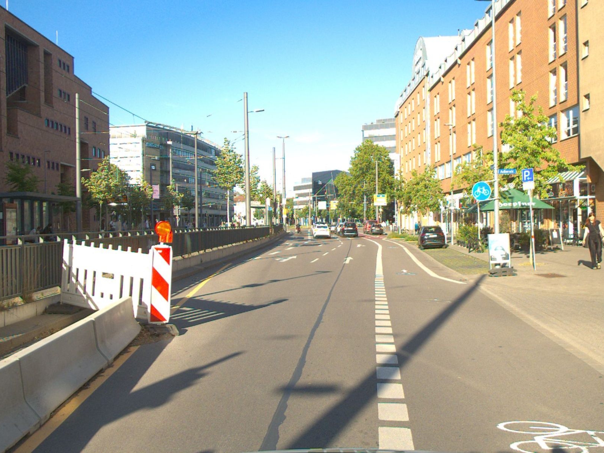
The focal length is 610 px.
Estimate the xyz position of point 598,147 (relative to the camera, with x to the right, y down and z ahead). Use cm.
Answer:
(1558, -396, 3148)

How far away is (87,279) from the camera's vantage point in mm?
9684

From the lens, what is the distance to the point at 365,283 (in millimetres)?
17068

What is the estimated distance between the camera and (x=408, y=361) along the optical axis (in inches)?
278

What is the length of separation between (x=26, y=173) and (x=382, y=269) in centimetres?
4228

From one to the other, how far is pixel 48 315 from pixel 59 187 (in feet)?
216

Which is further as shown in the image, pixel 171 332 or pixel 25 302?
pixel 25 302

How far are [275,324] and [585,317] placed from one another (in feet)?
17.0

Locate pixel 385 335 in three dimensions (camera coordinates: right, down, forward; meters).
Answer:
(1.21, 1.49, 8.76)

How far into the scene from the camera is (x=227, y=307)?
11.7m

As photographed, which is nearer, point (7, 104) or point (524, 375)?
point (524, 375)

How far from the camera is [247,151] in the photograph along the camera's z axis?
135 ft

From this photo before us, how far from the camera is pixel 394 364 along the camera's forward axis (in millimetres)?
6875

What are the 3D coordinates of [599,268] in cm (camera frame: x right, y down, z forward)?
(957, 131, 1930)

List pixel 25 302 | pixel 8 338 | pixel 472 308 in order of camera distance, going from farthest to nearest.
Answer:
pixel 472 308 > pixel 25 302 > pixel 8 338

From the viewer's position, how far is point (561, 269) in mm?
19634

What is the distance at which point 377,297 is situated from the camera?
44.4 ft

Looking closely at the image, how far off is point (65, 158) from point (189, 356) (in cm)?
7120

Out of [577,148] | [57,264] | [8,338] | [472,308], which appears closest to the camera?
[8,338]

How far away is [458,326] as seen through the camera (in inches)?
376

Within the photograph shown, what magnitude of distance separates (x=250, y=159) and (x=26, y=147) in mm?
32772

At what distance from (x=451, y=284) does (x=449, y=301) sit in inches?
168
